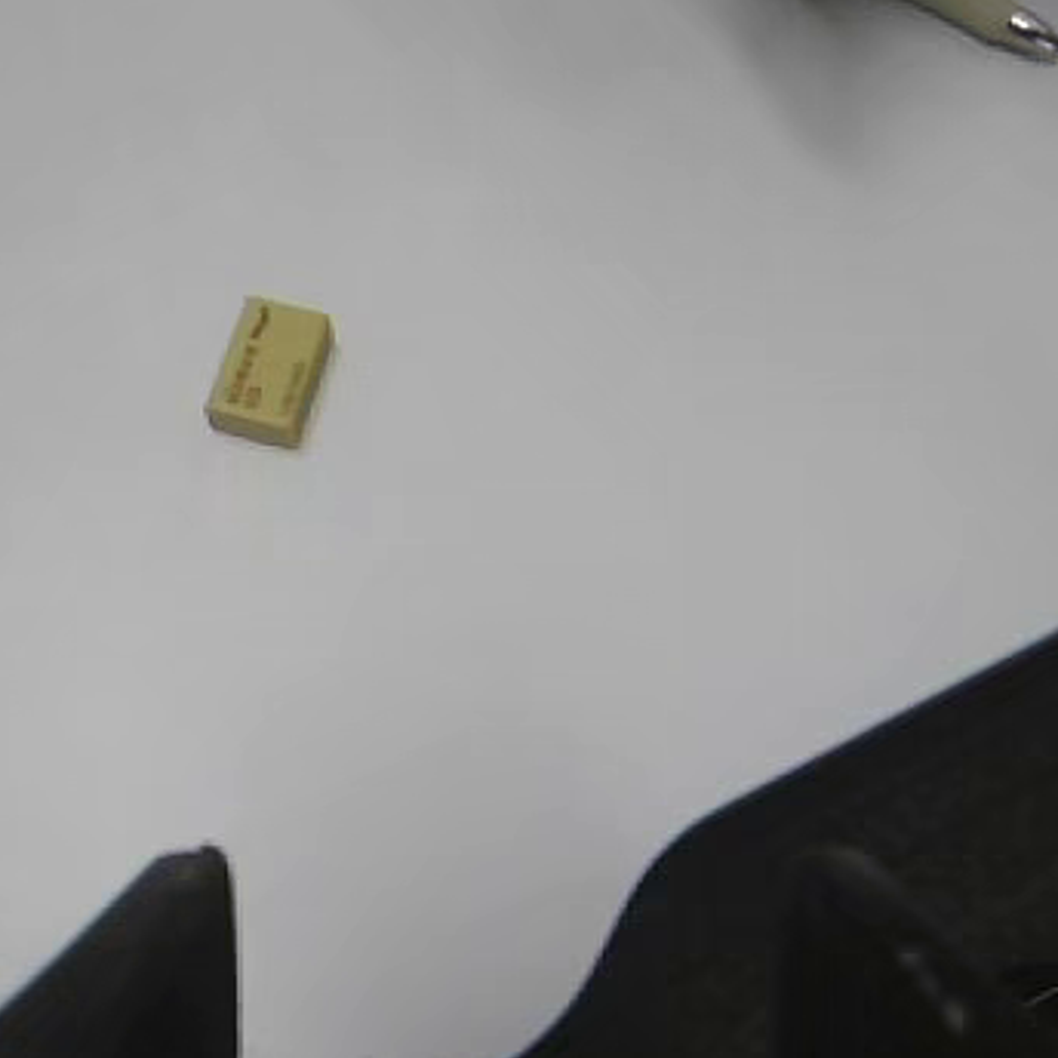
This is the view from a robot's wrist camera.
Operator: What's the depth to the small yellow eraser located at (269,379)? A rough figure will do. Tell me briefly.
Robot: That's 14 inches.
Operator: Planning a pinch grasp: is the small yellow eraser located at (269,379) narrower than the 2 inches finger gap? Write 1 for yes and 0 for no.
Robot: 1
